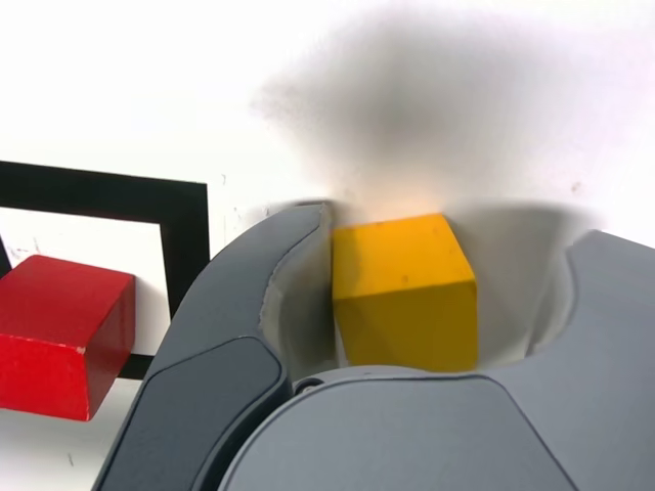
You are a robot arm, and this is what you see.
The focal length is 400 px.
Is the separation between the spot at pixel x=436, y=229 and the camera under 300 mm?
[A] No
[B] Yes
B
How far is the spot at pixel x=562, y=240 from where the picture was taken?
[A] 242 mm
[B] 88 mm
[C] 146 mm
C
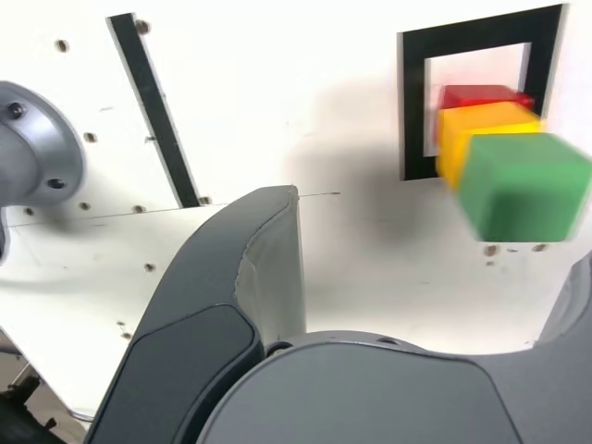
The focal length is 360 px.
Is the separation between the spot at pixel x=338, y=109 and the camera under 600 mm?
[A] Yes
[B] No
A
How far is the spot at pixel x=332, y=156 from where the picture was taken?
[A] 529 mm
[B] 280 mm
B
